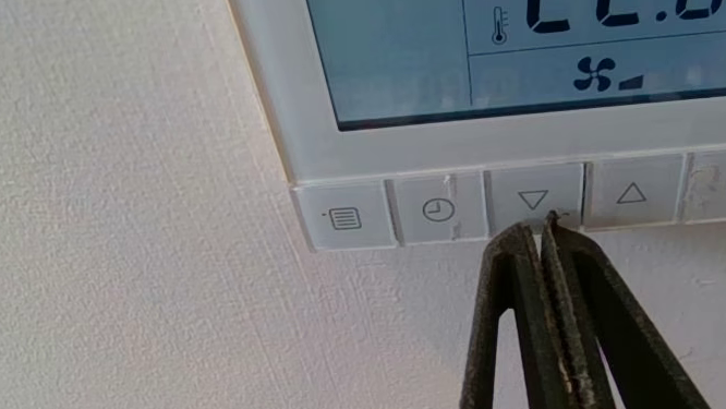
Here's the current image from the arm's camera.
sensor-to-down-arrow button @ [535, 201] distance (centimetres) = 11.4
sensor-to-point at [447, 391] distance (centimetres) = 17.5
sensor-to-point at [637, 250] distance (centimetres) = 14.4
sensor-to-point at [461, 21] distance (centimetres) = 9.9
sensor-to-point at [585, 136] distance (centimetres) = 10.7
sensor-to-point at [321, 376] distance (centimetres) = 17.4
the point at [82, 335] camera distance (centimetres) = 16.9
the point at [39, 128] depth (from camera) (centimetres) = 13.6
